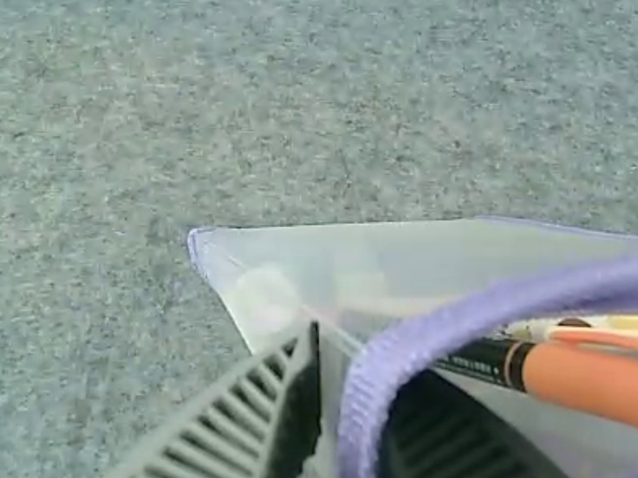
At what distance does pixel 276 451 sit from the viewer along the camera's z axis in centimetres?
9.9

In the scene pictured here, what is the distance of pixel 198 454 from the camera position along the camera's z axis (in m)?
0.096

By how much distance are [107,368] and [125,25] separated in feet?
0.584

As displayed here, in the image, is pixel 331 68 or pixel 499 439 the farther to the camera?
pixel 331 68

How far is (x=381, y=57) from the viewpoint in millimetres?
371

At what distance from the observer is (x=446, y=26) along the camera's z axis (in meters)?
0.383

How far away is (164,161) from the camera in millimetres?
336

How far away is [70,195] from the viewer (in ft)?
1.071

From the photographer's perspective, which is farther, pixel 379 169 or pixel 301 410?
pixel 379 169

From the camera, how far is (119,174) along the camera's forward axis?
0.332 m

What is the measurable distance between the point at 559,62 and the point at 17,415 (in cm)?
29.9

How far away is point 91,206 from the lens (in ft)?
1.063

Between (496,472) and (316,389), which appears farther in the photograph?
(316,389)

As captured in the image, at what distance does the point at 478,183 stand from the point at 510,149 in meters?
0.027

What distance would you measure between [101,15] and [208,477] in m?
0.331

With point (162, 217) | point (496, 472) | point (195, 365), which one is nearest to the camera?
point (496, 472)

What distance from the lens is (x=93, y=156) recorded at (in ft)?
1.103

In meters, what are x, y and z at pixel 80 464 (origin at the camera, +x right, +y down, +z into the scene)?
(-0.086, 0.081, 0.274)

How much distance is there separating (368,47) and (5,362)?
221 millimetres

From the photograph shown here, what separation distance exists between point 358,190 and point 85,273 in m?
0.121

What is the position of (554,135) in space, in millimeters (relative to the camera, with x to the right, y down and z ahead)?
(116, -51, 352)

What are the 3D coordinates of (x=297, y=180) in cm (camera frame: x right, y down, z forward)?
(-1.0, -2.7, 33.4)

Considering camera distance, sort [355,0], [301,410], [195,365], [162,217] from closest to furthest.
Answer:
[301,410], [195,365], [162,217], [355,0]
